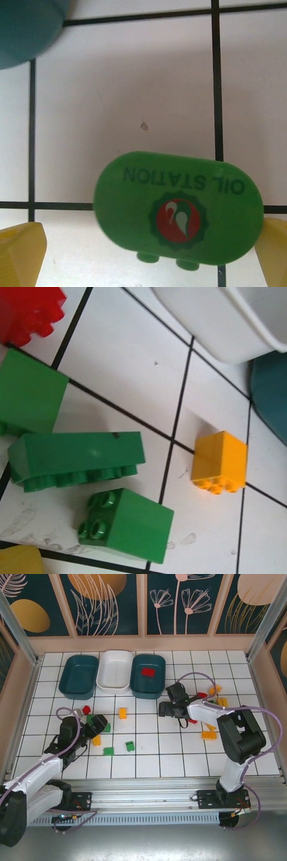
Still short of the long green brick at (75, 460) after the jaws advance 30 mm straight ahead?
yep
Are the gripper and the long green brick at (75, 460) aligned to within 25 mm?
nope
